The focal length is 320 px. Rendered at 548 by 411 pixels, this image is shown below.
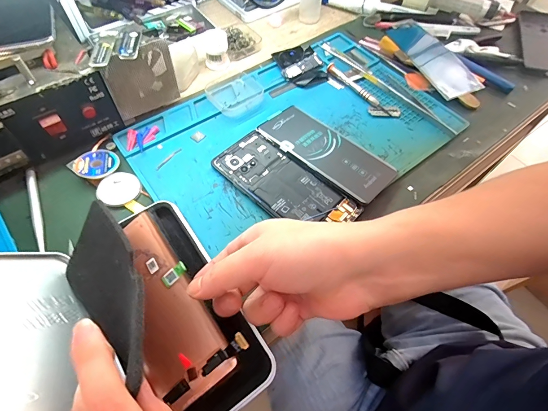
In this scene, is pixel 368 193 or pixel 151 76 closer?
pixel 368 193

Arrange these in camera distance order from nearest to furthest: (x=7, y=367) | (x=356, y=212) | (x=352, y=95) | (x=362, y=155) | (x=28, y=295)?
(x=7, y=367) < (x=28, y=295) < (x=356, y=212) < (x=362, y=155) < (x=352, y=95)

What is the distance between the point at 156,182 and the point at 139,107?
4.34 inches

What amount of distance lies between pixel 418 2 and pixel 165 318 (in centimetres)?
60.4

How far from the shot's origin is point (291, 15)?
1.792ft

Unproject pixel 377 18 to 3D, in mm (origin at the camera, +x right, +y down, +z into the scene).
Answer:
(168, -303, 516)

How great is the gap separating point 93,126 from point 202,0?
0.32 metres

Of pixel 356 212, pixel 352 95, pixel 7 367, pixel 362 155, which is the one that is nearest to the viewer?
pixel 7 367

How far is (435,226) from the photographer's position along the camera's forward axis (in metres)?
0.20

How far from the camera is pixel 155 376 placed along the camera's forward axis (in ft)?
0.82

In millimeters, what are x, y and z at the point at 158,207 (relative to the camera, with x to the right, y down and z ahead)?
(-115, 2, 319)

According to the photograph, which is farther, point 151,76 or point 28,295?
point 151,76

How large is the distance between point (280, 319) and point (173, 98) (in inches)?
12.61

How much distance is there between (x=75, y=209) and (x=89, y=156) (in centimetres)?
6.3

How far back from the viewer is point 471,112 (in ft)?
1.38

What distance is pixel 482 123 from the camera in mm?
409

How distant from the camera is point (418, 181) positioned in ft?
1.18

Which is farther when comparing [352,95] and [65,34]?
[352,95]

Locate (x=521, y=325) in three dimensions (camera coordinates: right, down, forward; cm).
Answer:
(37.4, 18.1, 48.2)

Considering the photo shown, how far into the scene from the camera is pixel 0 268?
0.823 ft

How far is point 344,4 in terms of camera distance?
548mm

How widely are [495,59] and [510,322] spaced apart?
0.39 meters

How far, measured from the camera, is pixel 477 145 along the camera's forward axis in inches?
15.37
